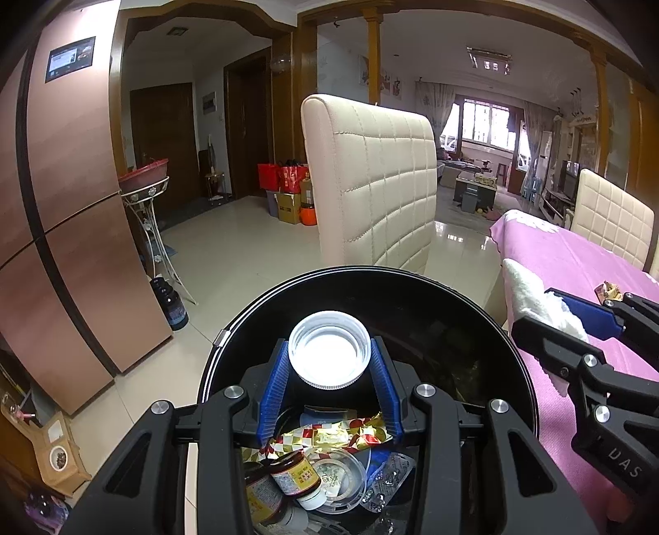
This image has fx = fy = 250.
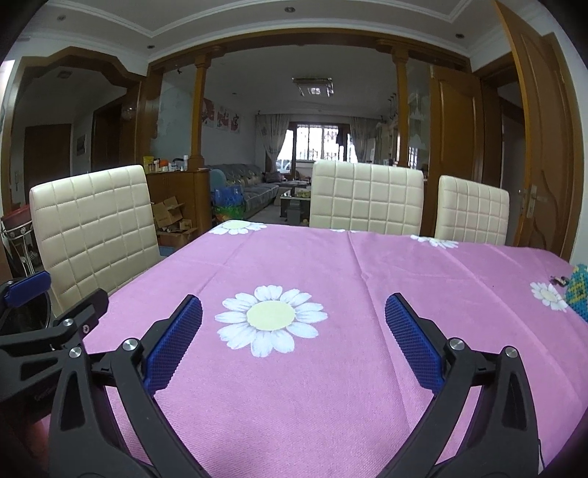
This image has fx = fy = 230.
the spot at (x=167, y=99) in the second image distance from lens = 2.2 m
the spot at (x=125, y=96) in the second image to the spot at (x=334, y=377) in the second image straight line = 3.2 m
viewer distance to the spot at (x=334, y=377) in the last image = 0.2 m
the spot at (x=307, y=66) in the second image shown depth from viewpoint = 2.8 m
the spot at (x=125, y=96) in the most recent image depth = 1.8 m
